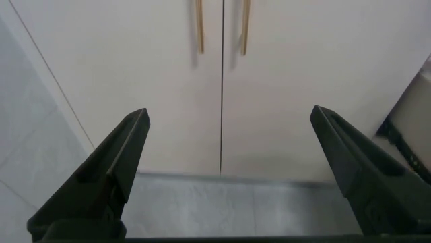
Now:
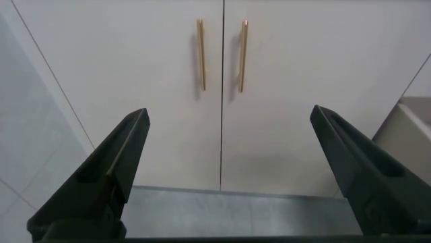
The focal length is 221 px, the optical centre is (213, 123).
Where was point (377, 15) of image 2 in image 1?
out of view
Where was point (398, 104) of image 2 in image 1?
[420, 74]
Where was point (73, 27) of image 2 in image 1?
out of view
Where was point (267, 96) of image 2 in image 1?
[272, 62]
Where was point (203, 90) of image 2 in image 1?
[201, 53]
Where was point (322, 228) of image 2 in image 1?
[329, 218]
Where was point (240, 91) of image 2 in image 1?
[242, 54]
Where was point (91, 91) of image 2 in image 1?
[77, 59]
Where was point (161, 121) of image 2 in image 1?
[156, 94]
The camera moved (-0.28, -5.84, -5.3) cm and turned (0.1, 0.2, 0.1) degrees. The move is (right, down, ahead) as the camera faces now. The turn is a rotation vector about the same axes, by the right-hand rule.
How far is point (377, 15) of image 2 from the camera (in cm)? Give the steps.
Same point in image 1: out of view, so can't triangulate
Depth: about 36.4 cm
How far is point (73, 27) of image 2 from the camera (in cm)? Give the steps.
Same point in image 1: out of view, so can't triangulate
Depth: about 41.2 cm
